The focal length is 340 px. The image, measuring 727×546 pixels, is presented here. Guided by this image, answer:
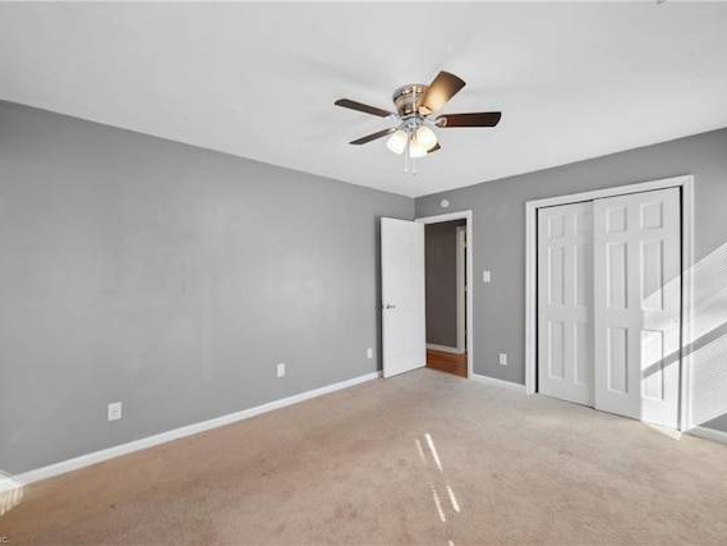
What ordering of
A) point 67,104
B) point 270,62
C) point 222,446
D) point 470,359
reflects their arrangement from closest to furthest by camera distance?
point 270,62 → point 67,104 → point 222,446 → point 470,359

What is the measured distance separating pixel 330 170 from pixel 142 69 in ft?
6.34

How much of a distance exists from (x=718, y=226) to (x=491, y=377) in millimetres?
2482

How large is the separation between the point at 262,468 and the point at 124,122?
265 cm

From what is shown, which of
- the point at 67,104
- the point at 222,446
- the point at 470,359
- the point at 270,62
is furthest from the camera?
the point at 470,359

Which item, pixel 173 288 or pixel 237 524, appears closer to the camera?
pixel 237 524

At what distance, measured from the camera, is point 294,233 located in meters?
3.55

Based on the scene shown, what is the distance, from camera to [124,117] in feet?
7.85

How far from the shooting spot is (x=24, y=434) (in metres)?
2.21

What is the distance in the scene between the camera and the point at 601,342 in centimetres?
312

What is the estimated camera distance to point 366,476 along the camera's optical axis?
221 cm

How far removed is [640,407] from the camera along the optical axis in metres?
2.89

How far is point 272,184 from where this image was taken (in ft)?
11.1

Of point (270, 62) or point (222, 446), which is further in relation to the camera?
point (222, 446)

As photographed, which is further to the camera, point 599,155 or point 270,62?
point 599,155

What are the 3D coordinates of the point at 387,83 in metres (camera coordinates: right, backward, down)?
(0.14, -1.92, -1.08)

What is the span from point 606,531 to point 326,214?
337cm

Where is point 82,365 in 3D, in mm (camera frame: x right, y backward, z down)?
(-1951, -2397, 641)

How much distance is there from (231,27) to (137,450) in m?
2.90

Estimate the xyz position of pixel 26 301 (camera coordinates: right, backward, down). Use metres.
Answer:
(-2.16, -2.22, 0.18)

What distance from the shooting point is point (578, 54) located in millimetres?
1666

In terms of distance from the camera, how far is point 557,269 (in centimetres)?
347

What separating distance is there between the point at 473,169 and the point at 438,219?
1.07 meters
